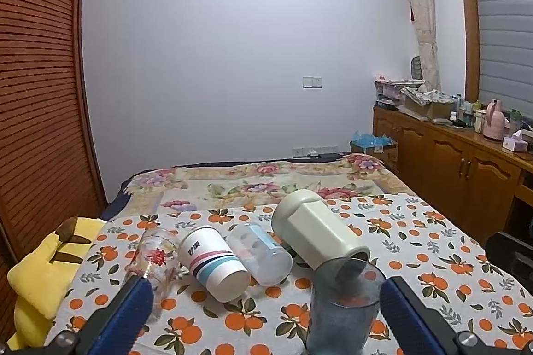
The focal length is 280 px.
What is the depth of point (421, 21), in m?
1.738
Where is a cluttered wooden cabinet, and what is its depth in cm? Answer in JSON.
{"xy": [467, 151], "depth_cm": 134.8}
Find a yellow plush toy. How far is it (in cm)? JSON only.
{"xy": [43, 270], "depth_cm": 44.9}
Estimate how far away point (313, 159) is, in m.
1.678
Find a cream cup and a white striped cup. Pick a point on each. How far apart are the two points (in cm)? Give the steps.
Cream cup: pixel (315, 233), depth ~ 35.8 cm
White striped cup: pixel (214, 264), depth ~ 32.4 cm
Offset in the image plane ~ 12.9 cm
Depth offset = 35.8 - 32.4 = 3.4 cm
Distance = sqrt(offset in the image plane**2 + depth offset**2) = sqrt(12.9**2 + 3.4**2) = 13.3 cm
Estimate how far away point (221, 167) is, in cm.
156.0
